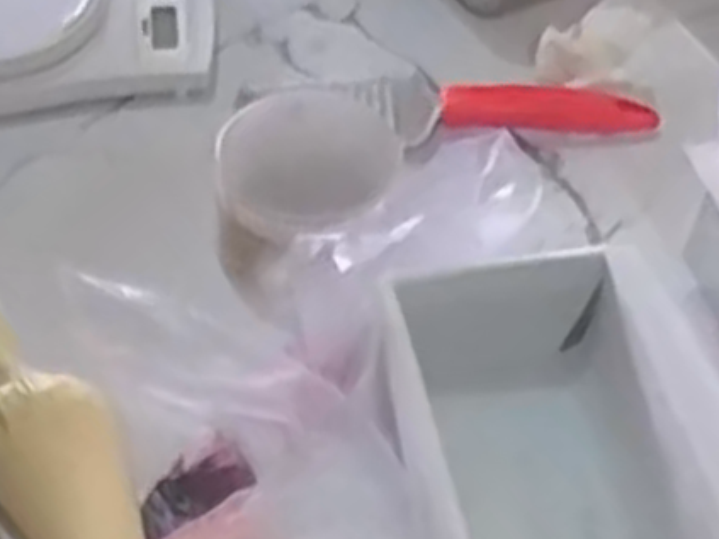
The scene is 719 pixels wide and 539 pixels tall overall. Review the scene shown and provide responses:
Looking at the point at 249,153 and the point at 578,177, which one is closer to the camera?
the point at 249,153

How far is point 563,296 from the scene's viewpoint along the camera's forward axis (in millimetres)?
592

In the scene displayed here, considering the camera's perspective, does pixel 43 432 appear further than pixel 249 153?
No

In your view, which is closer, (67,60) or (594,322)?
(594,322)

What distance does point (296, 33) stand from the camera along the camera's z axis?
756 mm

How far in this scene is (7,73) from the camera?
679 millimetres

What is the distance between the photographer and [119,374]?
52.9 cm

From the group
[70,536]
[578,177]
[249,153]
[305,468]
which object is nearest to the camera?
[305,468]

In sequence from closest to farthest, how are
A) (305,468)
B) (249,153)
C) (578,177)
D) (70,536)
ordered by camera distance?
1. (305,468)
2. (70,536)
3. (249,153)
4. (578,177)

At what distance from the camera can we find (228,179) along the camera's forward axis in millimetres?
632

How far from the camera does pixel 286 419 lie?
50.4 centimetres

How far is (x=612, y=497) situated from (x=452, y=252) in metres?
0.132

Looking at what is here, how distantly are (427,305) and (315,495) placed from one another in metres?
0.105

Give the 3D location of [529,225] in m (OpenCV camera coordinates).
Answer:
(0.084, -0.022, 0.655)

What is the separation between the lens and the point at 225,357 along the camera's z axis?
50.7cm

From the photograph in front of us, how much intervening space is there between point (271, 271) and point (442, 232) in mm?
87

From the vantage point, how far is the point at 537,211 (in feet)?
2.219

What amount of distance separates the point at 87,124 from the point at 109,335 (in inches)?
8.10

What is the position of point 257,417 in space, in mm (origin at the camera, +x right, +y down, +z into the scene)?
(-41, 59, 508)

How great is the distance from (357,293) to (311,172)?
0.106 m

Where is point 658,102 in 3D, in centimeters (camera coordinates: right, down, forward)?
(16.1, -9.0, 72.0)

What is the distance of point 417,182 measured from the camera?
606 millimetres

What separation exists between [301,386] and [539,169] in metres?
0.239
